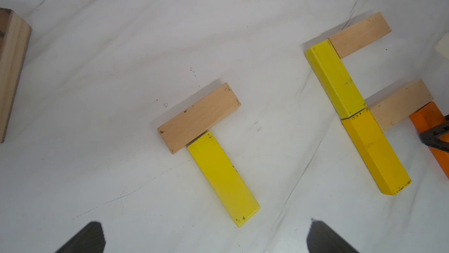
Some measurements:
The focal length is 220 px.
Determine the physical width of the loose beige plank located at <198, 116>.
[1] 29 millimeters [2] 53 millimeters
1
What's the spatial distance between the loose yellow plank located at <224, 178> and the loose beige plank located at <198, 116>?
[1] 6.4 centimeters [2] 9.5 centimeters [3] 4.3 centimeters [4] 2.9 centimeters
1
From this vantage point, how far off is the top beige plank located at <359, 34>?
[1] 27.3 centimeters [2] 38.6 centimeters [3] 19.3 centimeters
1
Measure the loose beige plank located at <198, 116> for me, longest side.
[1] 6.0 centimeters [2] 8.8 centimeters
2
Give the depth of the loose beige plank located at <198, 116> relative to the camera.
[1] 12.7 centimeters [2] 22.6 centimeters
2
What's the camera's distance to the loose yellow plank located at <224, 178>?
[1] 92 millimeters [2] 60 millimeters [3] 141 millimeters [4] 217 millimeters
4
